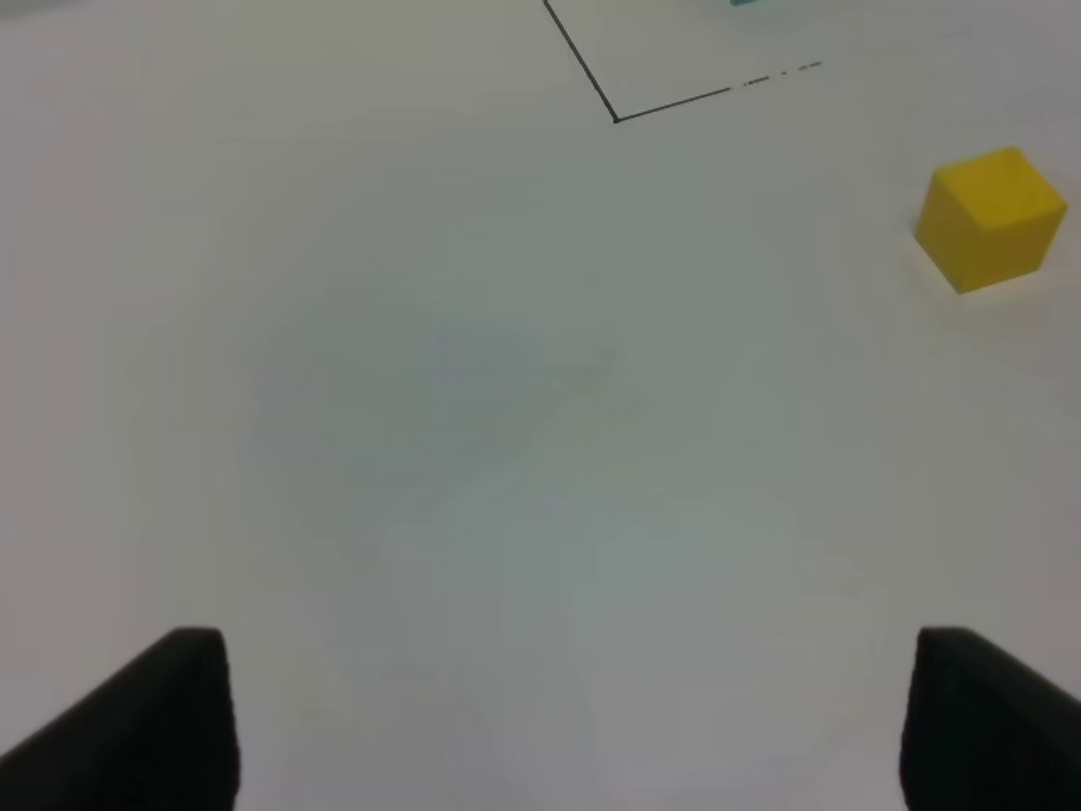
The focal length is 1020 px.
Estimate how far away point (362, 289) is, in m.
0.444
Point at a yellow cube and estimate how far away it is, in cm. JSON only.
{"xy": [992, 215], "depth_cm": 41.5}
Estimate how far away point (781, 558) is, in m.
0.362
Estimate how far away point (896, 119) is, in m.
0.500
